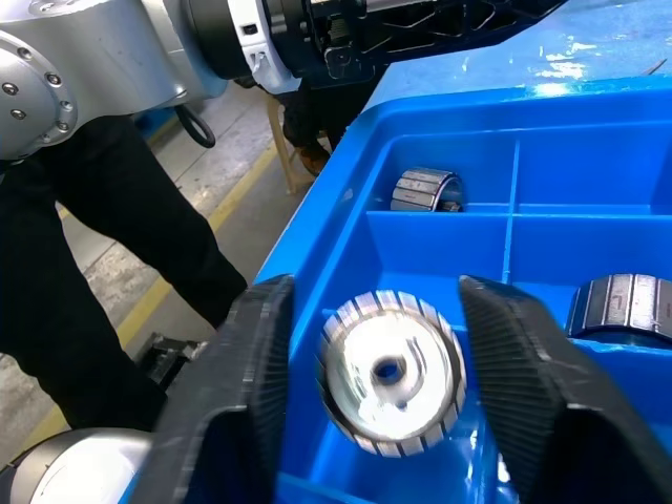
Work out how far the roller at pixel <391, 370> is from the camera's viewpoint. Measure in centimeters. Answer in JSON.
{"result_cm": 9.9}
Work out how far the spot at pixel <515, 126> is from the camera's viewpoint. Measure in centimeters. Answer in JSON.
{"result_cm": 17.3}
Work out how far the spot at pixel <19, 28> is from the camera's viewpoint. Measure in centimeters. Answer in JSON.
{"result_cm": 14.5}
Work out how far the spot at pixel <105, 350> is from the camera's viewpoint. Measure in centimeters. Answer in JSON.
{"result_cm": 69.3}
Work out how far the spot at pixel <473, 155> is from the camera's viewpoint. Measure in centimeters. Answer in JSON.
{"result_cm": 18.6}
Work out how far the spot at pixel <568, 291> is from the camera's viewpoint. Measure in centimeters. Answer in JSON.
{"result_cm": 15.3}
